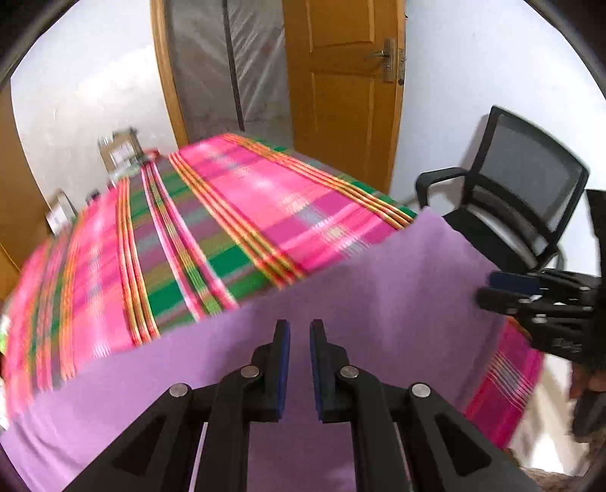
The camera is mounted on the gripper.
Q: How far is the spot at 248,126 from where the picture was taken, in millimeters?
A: 1440 mm
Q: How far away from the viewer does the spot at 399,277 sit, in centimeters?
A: 18.6 cm
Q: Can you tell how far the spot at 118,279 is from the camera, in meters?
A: 0.221 m
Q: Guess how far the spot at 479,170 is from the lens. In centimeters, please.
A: 61.7 cm
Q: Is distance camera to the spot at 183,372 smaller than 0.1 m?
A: No
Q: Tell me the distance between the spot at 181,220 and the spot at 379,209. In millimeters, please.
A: 256 mm
